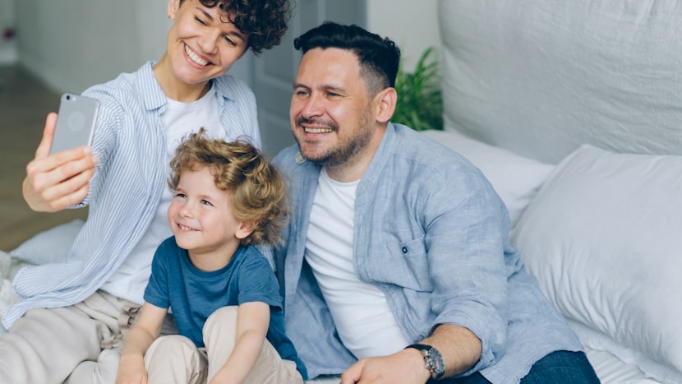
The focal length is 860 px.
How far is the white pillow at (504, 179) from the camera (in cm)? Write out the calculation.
Endpoints: (423, 132), (514, 226)
Real size ≈ 34.2 cm
Size in the image = √((514 − 423)² + (226 − 132)²) = 131 px
Distance = focal length × real size / size in the image = 860 × 34.2 / 131 = 224.5 cm
